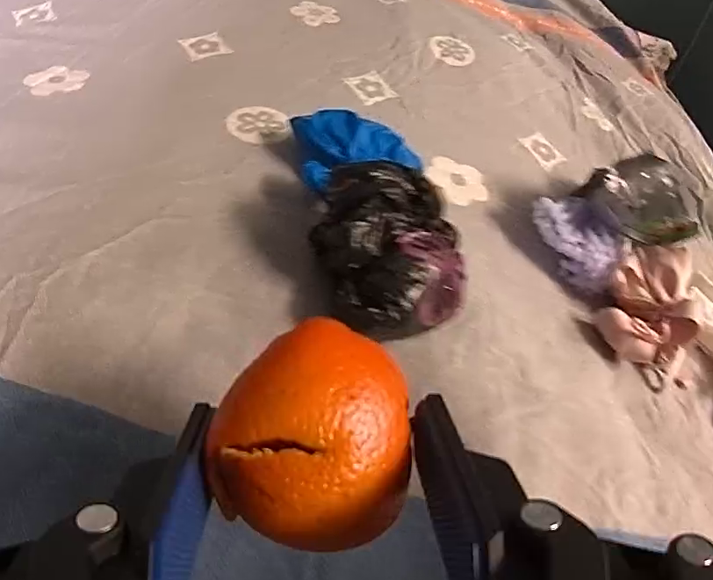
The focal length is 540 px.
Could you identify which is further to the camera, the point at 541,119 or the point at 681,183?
the point at 541,119

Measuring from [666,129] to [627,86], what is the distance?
0.078 metres

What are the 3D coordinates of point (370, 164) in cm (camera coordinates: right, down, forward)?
(0.7, -5.6, 23.9)

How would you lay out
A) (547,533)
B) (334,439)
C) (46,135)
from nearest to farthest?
(547,533) < (334,439) < (46,135)

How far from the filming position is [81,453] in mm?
162

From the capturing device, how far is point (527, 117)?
1.445 feet

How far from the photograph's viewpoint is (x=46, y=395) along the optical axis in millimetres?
172

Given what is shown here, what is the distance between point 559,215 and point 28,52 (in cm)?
39.0

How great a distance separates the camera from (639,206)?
0.296 m

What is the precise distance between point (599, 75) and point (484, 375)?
47.1 centimetres

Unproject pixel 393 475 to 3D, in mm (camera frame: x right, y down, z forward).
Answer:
(8, 36, 100)

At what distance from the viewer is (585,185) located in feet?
1.080

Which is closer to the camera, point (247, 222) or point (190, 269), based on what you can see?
point (190, 269)

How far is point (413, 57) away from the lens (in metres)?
0.443

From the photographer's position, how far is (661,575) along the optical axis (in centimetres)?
6.6

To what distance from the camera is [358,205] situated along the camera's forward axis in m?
0.227

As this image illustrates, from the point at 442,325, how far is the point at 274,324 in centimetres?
8.3

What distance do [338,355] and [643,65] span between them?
76.4cm

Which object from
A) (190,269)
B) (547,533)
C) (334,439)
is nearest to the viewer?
(547,533)

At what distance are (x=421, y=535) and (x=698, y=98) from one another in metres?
1.582

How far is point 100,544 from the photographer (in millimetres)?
69

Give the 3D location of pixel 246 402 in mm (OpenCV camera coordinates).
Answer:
(-21, 21, 99)

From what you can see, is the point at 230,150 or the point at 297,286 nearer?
the point at 297,286
